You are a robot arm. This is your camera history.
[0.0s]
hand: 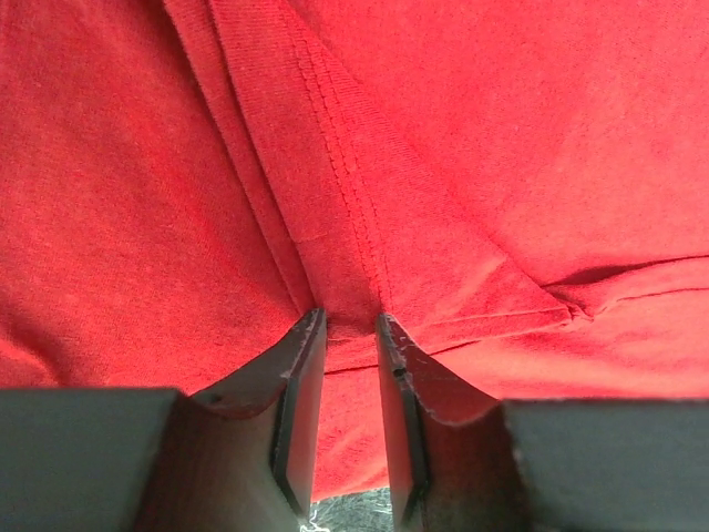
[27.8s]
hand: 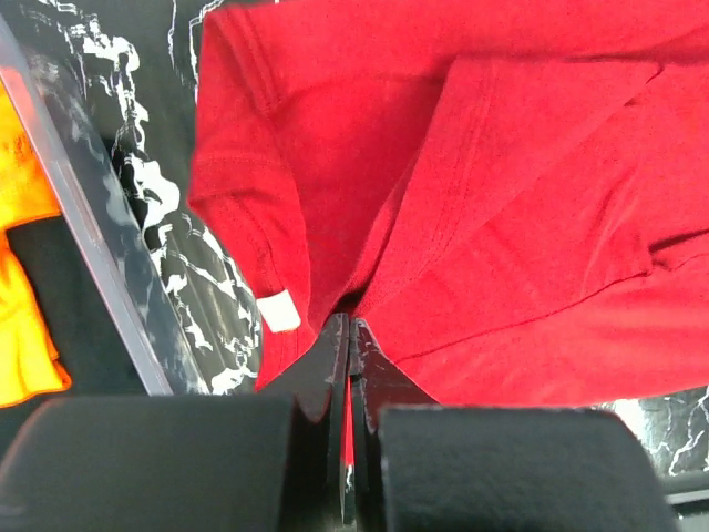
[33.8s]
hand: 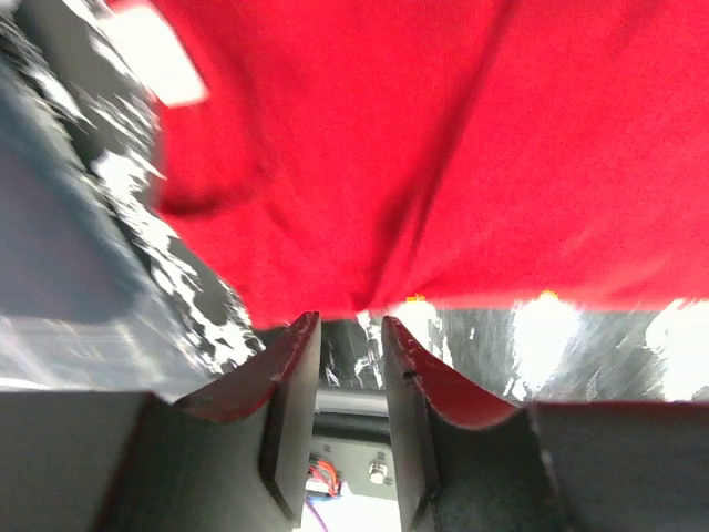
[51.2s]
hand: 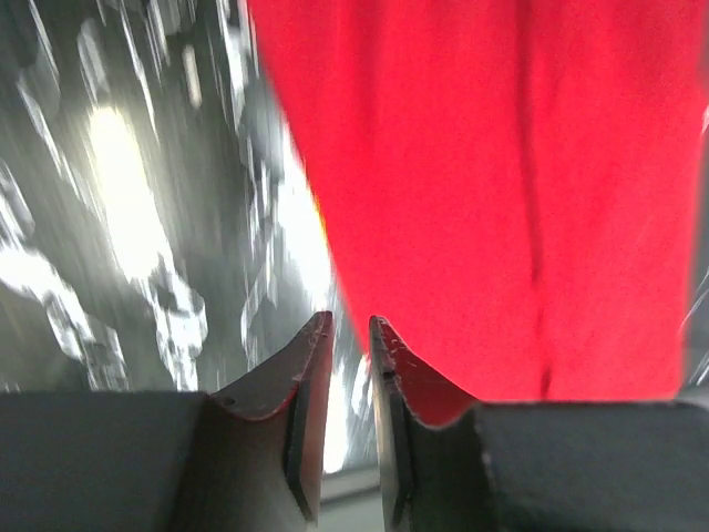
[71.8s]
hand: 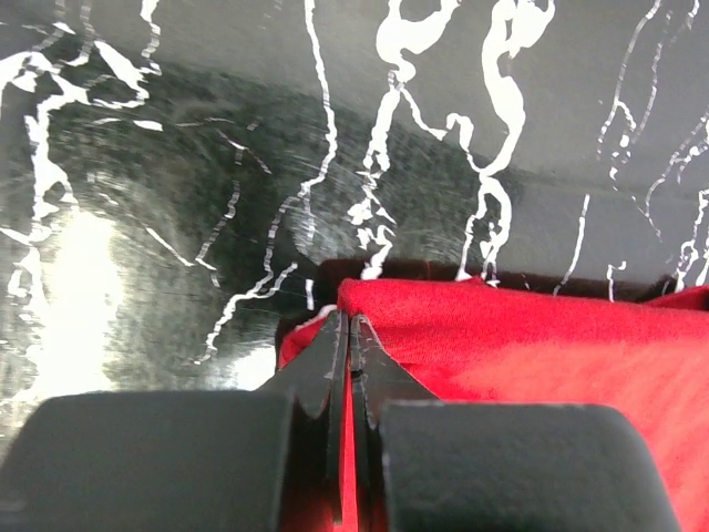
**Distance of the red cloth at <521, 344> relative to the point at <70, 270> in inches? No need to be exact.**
6 inches.

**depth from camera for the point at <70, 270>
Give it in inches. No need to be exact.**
5 inches.

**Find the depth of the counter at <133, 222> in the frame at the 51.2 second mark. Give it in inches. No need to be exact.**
8 inches.

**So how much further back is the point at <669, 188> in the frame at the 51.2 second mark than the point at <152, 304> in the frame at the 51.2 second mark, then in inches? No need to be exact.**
2 inches.

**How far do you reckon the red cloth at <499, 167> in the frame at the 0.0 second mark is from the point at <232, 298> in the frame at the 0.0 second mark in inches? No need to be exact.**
4 inches.

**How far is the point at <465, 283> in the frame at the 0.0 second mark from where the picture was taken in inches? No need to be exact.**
6 inches.

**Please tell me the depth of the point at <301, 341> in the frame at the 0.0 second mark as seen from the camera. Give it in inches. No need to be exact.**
4 inches.

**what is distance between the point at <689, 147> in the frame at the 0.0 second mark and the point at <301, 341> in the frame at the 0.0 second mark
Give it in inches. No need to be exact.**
7 inches.

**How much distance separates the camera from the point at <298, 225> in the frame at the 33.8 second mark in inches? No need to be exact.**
7 inches.

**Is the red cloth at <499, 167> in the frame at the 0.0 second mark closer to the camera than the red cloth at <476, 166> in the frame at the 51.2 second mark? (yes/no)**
Yes.

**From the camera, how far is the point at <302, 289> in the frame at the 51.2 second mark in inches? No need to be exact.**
10 inches.

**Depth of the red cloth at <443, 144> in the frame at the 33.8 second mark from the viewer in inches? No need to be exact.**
6 inches.

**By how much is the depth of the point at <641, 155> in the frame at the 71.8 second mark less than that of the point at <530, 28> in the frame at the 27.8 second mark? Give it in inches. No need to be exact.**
2 inches.

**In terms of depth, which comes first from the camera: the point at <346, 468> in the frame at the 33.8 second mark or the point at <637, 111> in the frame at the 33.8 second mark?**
The point at <637, 111> in the frame at the 33.8 second mark.

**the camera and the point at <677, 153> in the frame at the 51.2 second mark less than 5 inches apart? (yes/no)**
No.

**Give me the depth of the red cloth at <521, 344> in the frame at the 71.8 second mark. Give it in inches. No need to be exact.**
7 inches.

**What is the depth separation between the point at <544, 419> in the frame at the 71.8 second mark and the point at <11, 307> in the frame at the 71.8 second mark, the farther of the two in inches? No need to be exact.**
4 inches.

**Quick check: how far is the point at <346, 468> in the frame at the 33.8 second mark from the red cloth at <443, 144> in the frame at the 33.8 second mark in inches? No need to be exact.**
11 inches.

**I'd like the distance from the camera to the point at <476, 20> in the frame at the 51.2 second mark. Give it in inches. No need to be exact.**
8 inches.

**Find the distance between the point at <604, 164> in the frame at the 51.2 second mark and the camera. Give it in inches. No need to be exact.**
10 inches.

